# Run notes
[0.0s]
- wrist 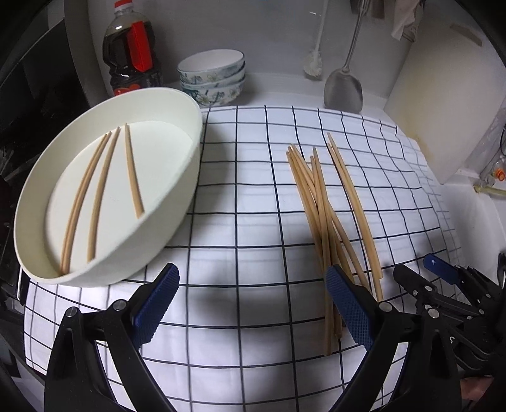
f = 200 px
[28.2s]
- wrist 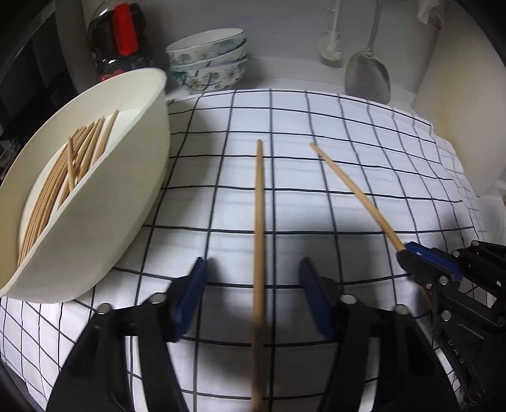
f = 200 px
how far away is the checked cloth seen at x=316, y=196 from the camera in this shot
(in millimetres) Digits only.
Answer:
156
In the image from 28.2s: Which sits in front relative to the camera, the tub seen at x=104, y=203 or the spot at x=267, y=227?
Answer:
tub seen at x=104, y=203
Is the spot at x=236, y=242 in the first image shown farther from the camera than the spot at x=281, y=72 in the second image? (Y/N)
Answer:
N.
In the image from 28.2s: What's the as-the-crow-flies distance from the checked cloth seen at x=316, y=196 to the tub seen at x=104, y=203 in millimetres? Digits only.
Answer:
151
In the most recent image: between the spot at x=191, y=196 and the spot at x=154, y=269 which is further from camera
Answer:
spot at x=191, y=196
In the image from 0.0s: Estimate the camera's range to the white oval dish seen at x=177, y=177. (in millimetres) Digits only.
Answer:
131
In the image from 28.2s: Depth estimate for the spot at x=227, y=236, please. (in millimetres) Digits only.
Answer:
138
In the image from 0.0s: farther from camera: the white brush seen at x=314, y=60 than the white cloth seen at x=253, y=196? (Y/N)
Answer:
Y.
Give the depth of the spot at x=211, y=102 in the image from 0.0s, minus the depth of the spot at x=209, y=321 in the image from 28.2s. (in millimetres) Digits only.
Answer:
177
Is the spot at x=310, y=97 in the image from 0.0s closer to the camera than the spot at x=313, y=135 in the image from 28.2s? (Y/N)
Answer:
N.
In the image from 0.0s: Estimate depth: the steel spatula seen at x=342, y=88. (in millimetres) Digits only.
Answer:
293
